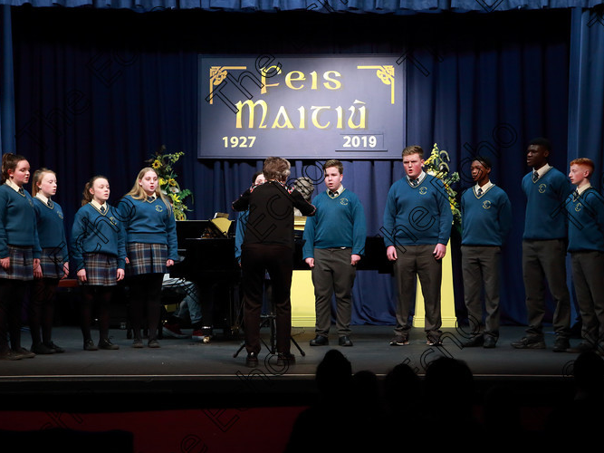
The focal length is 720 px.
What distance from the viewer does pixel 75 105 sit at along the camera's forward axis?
27.9 feet

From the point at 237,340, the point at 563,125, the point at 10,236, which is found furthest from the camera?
the point at 563,125

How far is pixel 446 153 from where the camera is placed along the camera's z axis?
8.24 meters

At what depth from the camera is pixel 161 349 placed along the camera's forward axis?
5.85 meters

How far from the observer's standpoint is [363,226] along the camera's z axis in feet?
20.1

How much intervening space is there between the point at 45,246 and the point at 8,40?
273 cm

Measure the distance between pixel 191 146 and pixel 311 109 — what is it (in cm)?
150

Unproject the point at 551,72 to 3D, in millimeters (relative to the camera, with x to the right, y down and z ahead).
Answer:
(2810, -1733, 8089)

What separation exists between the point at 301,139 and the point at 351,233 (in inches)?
98.2

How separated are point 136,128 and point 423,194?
13.2 feet

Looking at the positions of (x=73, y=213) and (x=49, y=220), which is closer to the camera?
(x=49, y=220)

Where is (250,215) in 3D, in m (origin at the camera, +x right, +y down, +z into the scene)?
(-0.33, -0.07, 4.70)

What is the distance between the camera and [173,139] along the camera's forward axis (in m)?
8.61

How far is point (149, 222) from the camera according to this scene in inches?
235

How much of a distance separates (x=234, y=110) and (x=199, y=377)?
16.0 ft

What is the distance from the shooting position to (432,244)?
19.6ft

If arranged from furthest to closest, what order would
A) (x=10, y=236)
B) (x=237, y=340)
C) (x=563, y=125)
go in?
(x=563, y=125), (x=237, y=340), (x=10, y=236)

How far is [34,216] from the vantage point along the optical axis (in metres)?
5.48

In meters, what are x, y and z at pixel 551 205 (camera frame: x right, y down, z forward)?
(1.95, -0.17, 5.60)

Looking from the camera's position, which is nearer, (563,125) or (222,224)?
(222,224)

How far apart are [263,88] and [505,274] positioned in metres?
3.50

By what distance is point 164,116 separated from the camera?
8576 mm
